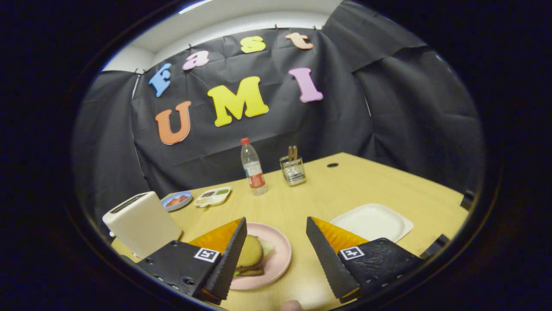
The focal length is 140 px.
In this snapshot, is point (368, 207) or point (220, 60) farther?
point (220, 60)

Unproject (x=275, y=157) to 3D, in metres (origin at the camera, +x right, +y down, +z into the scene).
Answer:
(-0.027, 0.002, 0.878)

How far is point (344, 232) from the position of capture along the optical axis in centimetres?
9.6

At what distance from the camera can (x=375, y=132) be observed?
0.836m

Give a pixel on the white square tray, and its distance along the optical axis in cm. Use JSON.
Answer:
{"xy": [373, 222], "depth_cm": 19.7}

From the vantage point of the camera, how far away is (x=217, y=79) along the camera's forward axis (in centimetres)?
74.3

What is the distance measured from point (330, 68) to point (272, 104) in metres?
0.581

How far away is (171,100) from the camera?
2.305 ft

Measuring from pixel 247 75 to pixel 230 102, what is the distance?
10.04 inches

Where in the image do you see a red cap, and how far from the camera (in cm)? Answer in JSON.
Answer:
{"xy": [246, 141], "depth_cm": 47.7}

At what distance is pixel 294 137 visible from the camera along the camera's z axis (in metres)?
0.874

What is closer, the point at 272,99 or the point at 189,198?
the point at 189,198

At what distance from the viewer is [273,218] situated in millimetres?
335

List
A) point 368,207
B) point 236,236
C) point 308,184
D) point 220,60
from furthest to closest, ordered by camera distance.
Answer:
1. point 220,60
2. point 308,184
3. point 368,207
4. point 236,236

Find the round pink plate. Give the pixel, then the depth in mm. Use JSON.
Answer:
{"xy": [280, 254], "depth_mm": 182}

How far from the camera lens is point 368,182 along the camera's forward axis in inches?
14.48

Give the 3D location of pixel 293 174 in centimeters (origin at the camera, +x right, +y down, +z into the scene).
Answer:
(4.7, 7.0, 50.4)

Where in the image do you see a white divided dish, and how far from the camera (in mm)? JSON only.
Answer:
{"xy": [212, 196], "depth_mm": 528}

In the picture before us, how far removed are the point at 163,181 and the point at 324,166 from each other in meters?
1.087

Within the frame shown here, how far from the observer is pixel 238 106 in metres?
0.805

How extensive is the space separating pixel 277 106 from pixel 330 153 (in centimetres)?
51.0

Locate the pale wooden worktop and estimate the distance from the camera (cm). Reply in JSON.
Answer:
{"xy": [345, 190], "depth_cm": 37.8}

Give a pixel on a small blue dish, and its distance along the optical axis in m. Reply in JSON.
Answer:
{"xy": [177, 200], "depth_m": 0.514}
